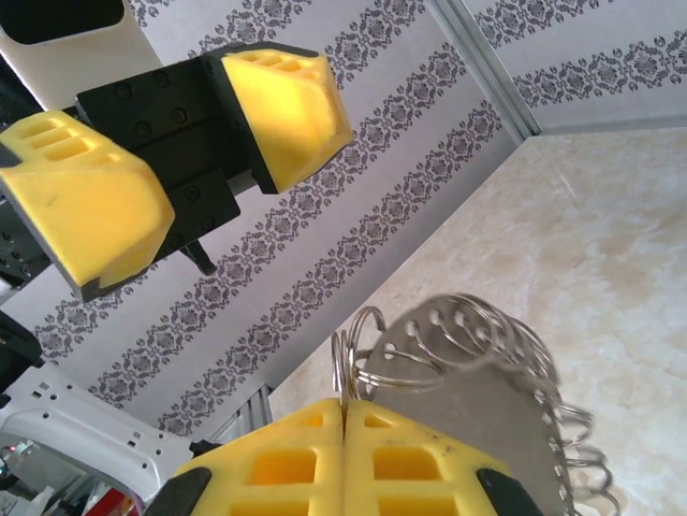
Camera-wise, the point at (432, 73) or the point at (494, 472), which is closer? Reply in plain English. The point at (494, 472) is nearer the lens.
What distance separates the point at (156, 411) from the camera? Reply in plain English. I'd estimate 79.0 cm.
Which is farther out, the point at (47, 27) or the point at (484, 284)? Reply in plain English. It would be the point at (484, 284).
